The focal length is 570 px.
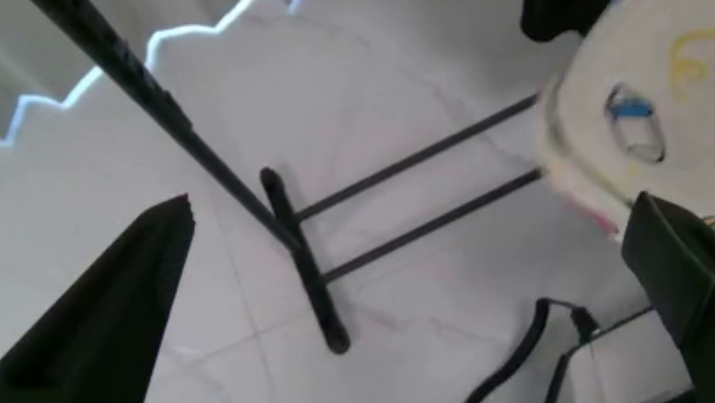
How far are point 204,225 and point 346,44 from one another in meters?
0.51

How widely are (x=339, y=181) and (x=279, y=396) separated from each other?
0.43m

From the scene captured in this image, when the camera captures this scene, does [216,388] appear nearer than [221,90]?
Yes

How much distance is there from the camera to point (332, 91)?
124.9 cm

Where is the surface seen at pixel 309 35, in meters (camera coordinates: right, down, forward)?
(-0.111, -0.378, 1.323)

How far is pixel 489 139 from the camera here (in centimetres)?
112.8

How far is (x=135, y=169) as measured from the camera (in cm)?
126.8

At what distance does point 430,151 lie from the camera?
1.14 metres

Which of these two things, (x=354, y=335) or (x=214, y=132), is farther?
(x=214, y=132)

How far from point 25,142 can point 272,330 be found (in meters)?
0.80

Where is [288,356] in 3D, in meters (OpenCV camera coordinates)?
(-0.127, 0.286, 1.032)

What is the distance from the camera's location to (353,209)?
112.3 centimetres

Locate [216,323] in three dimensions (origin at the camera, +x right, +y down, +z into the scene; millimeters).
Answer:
(-272, 236, 1086)

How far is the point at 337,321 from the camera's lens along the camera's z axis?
1022mm

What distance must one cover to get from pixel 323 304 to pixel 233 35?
0.71 meters

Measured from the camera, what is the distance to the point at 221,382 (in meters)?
1.03

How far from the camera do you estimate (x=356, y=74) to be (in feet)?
4.12

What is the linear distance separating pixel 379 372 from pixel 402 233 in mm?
261

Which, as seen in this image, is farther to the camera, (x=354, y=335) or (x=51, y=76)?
(x=51, y=76)

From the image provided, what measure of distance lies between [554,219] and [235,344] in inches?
25.02

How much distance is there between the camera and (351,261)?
3.532 feet
